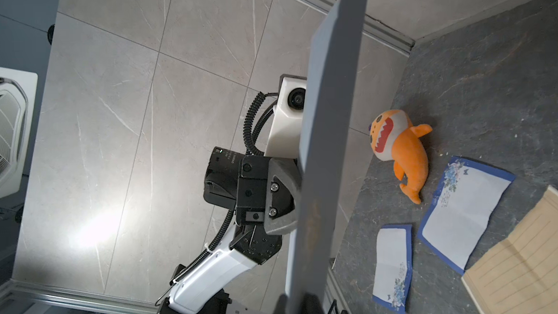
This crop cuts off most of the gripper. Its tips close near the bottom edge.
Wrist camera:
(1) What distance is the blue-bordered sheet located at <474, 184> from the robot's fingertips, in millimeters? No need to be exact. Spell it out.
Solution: Four hundred thirty-nine millimetres
